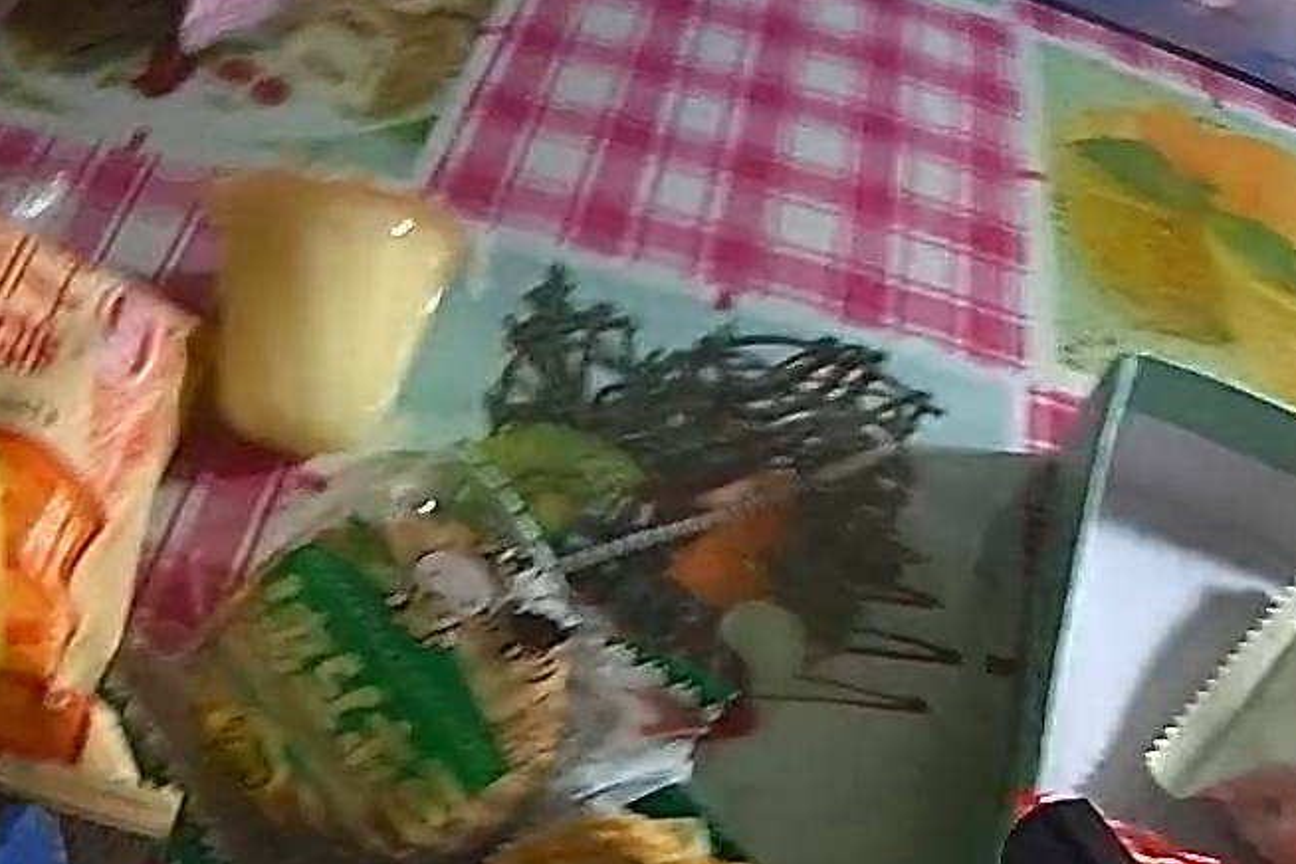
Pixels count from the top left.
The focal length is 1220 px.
width check, the pale snack near [329, 282] vs 20 mm: is it wider
Return a boolean.
True

distance from camera to the pale snack near [329, 282], in mm? Roughly is fine.
It's roughly 182 mm from the lens.

